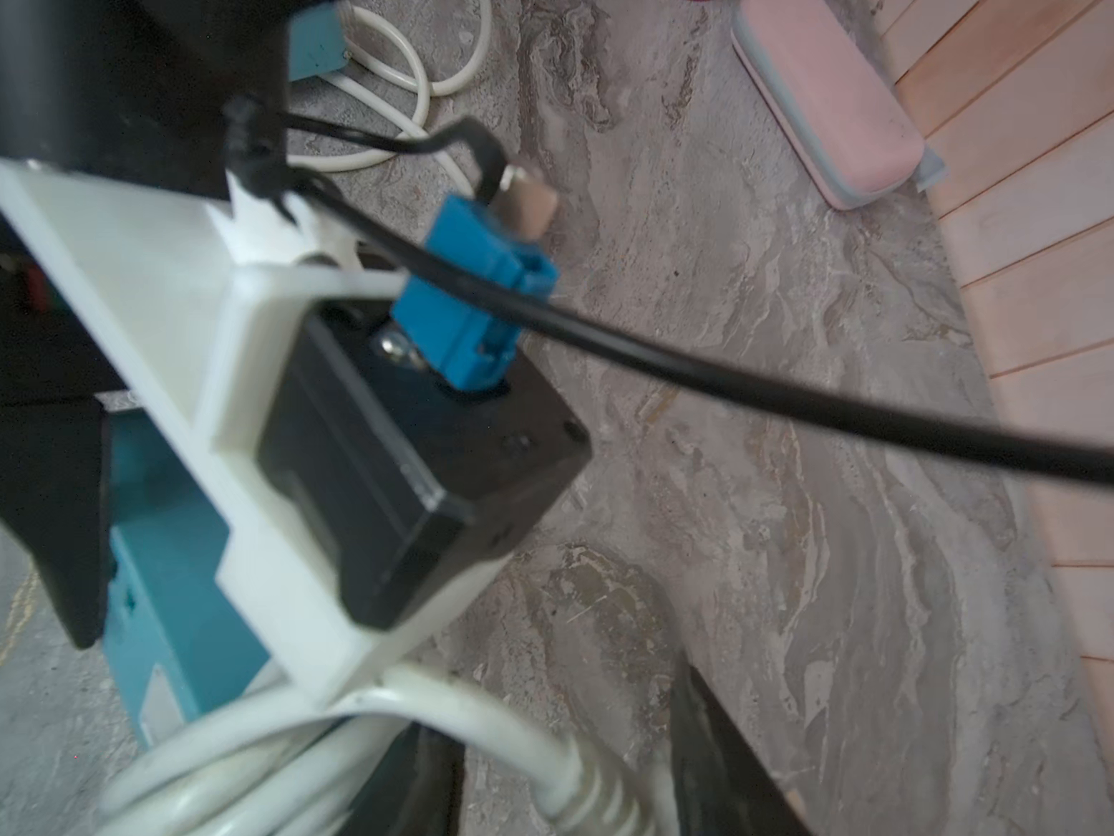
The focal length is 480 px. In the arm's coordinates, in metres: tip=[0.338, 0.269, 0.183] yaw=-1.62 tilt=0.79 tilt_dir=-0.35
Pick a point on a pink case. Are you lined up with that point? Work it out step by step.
Pink case: pixel (842, 117)
Where the gripper would land if lowered straight down: (484, 620)
Gap right in the picture ≈ 0.236 m
Gap up in the picture ≈ 0.325 m
Picture right, in the arm's axes = (cos(yaw), sin(yaw)) = (cos(-1.62), sin(-1.62)) = (-0.049, -0.999)
Picture up, in the arm's axes = (-sin(yaw), cos(yaw)) = (0.999, -0.049)
Move = gap right × picture right + gap up × picture up = 0.236 × (-0.049, -0.999) + 0.325 × (0.999, -0.049) = (0.313, -0.252) m
New position = tip + move = (0.338, 0.269) + (0.313, -0.252) = (0.651, 0.017) m
Distance to move = √(0.313² + (-0.252)²) = 0.402 m
Lined up (within 0.02 m)? 0.402 ≥ 0.02, so no
